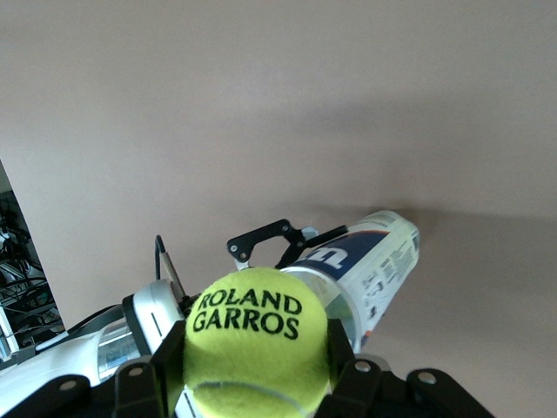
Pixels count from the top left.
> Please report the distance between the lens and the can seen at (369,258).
23.6 cm
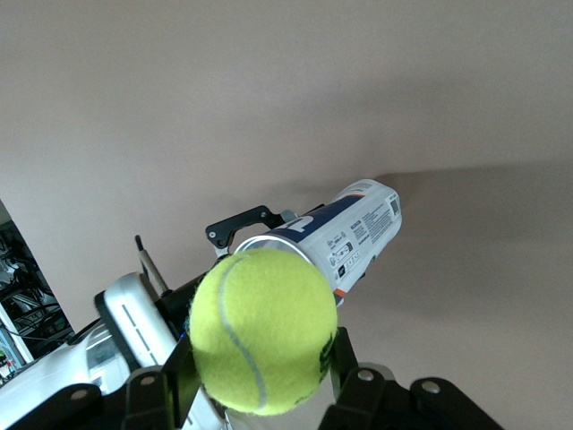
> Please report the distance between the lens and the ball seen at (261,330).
11.1 cm
